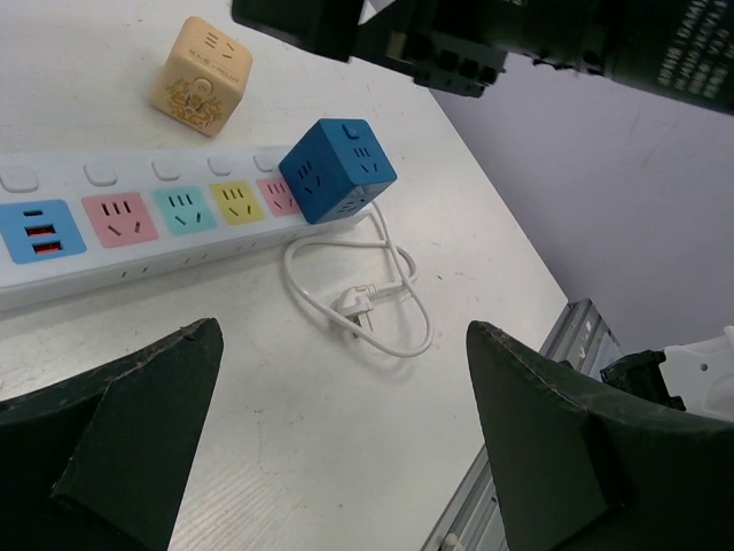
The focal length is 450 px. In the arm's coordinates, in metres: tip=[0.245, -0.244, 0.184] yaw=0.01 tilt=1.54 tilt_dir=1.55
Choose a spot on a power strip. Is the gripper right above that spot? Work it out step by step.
Power strip: at (93, 220)
Going straight down, the gripper lands at: (165, 446)
Error right in the image: about -0.080 m
Error up in the image: about 0.101 m
Image right, in the arm's axes = (cos(yaw), sin(yaw)) = (cos(0.01), sin(0.01)) = (1.000, 0.010)
Image up, in the arm's axes = (-sin(yaw), cos(yaw)) = (-0.010, 1.000)
Move = error right * image right + error up * image up = -0.080 * (1.000, 0.010) + 0.101 * (-0.010, 1.000) = (-0.081, 0.100) m
Goal = tip + move = (0.245, -0.244) + (-0.081, 0.100) = (0.164, -0.144) m
Distance to move = sqrt((-0.081)^2 + 0.100^2) = 0.129 m
Lined up (within 0.02 m)? 0.129 >= 0.02, so no
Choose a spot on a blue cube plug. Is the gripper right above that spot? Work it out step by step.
Blue cube plug: at (337, 169)
Going straight down, the gripper lands at: (165, 446)
Error right in the image: about 0.047 m
Error up in the image: about 0.189 m
Image right, in the arm's axes = (cos(yaw), sin(yaw)) = (cos(0.01), sin(0.01)) = (1.000, 0.010)
Image up, in the arm's axes = (-sin(yaw), cos(yaw)) = (-0.010, 1.000)
Move = error right * image right + error up * image up = 0.047 * (1.000, 0.010) + 0.189 * (-0.010, 1.000) = (0.045, 0.189) m
Goal = tip + move = (0.245, -0.244) + (0.045, 0.189) = (0.290, -0.055) m
Distance to move = sqrt(0.045^2 + 0.189^2) = 0.194 m
Lined up (within 0.02 m)? 0.194 >= 0.02, so no
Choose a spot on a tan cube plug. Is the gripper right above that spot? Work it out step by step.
Tan cube plug: at (202, 80)
Going straight down, the gripper lands at: (165, 446)
Error right in the image: about -0.058 m (as if seen from straight overhead; perspective puts the point's pixel right of the landing spot)
Error up in the image: about 0.237 m
Image right, in the arm's axes = (cos(yaw), sin(yaw)) = (cos(0.01), sin(0.01)) = (1.000, 0.010)
Image up, in the arm's axes = (-sin(yaw), cos(yaw)) = (-0.010, 1.000)
Move = error right * image right + error up * image up = -0.058 * (1.000, 0.010) + 0.237 * (-0.010, 1.000) = (-0.060, 0.236) m
Goal = tip + move = (0.245, -0.244) + (-0.060, 0.236) = (0.185, -0.008) m
Distance to move = sqrt((-0.060)^2 + 0.236^2) = 0.244 m
Lined up (within 0.02 m)? 0.244 >= 0.02, so no
